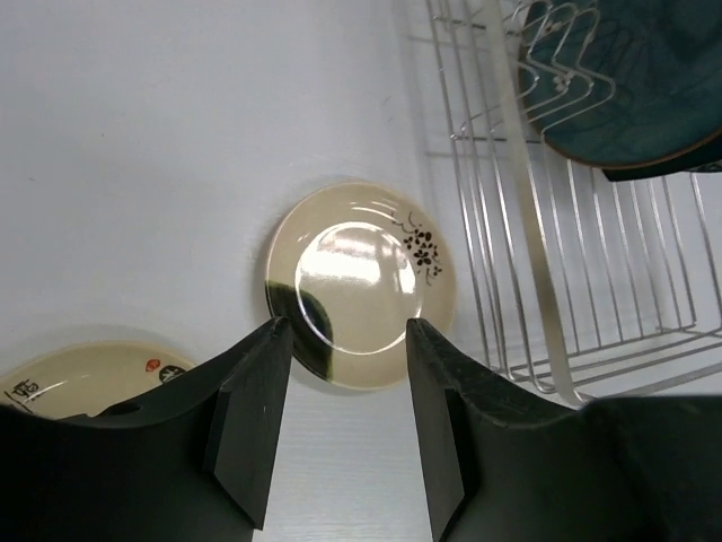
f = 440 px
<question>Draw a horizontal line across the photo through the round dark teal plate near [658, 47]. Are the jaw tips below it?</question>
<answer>yes</answer>
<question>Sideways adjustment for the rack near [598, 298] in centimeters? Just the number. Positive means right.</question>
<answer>24.0</answer>
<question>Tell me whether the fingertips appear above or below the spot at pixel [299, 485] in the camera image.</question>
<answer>above</answer>
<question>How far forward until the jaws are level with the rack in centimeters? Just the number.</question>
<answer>17.6</answer>
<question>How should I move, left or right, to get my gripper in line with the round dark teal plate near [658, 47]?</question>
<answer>right</answer>
